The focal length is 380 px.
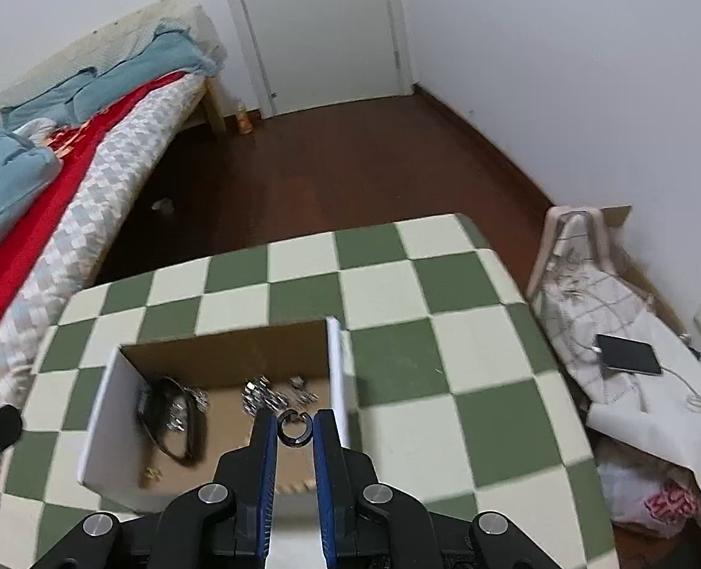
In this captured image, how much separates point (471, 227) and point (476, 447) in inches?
10.24

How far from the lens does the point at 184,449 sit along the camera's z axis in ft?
0.84

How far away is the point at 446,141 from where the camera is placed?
5.239 ft

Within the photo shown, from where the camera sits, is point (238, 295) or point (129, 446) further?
point (238, 295)

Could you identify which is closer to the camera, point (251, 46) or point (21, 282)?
point (21, 282)

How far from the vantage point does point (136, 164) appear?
0.81m

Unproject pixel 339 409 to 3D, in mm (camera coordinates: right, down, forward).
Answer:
(-5, 69, 202)

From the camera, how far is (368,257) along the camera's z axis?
0.40 meters

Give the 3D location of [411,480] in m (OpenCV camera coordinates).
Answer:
(0.046, 0.133, 0.233)

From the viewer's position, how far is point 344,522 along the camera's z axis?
6.6 cm

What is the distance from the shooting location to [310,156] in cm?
159.0

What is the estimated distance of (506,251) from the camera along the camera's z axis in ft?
3.44

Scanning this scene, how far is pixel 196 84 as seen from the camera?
1414mm

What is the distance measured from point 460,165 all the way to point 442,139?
0.27m

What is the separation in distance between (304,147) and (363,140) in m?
0.28

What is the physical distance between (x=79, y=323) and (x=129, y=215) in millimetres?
1304

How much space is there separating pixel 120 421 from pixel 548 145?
4.043ft

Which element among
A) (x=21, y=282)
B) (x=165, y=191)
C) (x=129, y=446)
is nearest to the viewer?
(x=129, y=446)

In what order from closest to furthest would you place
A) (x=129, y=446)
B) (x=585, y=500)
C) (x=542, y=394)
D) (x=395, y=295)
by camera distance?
(x=585, y=500)
(x=129, y=446)
(x=542, y=394)
(x=395, y=295)

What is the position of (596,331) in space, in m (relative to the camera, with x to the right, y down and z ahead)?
(0.448, 0.069, 0.570)

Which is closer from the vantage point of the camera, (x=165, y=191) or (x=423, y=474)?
(x=423, y=474)

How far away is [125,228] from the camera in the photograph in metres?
1.38

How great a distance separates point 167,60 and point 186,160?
1.875ft
